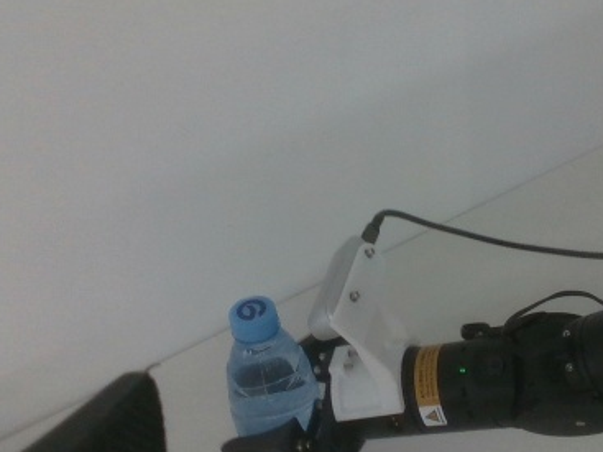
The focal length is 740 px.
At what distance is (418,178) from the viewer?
746 mm

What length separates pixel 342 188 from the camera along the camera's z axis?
70.5 cm

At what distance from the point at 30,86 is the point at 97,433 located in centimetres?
47.7

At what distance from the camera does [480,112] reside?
0.740 m

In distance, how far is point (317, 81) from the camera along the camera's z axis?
0.632 m

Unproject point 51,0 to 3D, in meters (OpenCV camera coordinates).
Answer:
(-0.162, -0.147, 0.509)

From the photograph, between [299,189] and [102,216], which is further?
[299,189]

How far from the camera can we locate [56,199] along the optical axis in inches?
22.82

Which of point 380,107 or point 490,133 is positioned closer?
point 380,107

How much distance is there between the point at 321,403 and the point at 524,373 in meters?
0.153

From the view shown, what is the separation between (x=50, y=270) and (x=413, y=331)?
1.017ft

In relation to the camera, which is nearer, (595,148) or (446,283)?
(446,283)

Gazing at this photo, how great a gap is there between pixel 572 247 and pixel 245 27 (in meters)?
0.382

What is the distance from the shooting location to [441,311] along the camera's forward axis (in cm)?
68.1

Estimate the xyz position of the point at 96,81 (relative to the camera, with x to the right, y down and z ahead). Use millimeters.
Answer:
(-145, -103, 548)

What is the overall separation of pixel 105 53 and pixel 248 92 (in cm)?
11.6

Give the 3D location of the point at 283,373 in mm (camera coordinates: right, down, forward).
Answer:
(-12, 97, 490)

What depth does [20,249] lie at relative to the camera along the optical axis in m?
0.588

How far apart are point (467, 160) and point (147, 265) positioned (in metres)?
0.341

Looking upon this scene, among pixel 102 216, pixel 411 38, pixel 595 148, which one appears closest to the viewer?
pixel 102 216

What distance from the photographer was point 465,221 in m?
0.779

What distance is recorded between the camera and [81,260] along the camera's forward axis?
616 millimetres

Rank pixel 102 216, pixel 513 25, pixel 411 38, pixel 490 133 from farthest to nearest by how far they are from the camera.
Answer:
pixel 490 133
pixel 513 25
pixel 411 38
pixel 102 216
